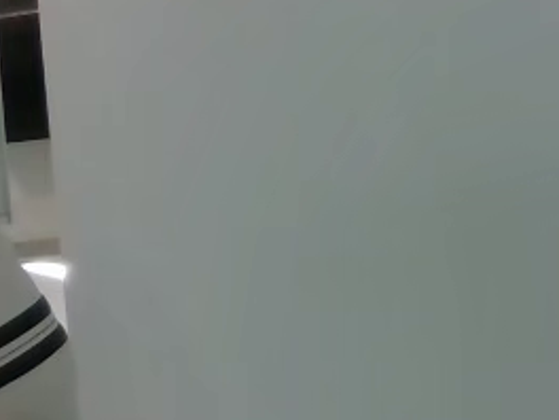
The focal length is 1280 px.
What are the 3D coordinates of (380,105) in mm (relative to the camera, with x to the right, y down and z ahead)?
(63, -66, 816)

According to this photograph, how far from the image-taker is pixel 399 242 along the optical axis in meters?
0.803

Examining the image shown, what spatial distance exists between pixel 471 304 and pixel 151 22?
10.90 inches

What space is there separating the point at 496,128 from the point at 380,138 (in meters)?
0.074

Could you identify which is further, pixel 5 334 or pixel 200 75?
pixel 200 75

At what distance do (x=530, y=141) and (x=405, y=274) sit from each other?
114 millimetres

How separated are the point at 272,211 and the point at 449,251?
11.8 centimetres

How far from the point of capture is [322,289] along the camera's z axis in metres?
0.812

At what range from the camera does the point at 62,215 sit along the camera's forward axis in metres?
0.869

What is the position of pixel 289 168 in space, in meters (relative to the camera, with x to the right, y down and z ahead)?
(0.006, -0.026, 0.828)

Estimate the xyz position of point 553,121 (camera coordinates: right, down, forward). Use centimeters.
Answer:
(16.8, -5.5, 78.6)

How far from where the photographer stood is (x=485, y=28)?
0.805m

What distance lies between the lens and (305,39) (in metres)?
0.834

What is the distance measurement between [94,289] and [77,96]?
0.415 ft

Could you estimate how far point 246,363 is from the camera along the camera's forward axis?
0.819 metres

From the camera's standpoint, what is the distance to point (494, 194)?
790 mm

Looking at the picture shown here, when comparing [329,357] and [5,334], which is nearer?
[5,334]

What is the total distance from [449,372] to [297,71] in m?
0.215

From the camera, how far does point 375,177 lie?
812 millimetres

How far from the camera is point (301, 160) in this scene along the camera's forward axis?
0.826 meters

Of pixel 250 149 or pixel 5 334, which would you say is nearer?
pixel 5 334
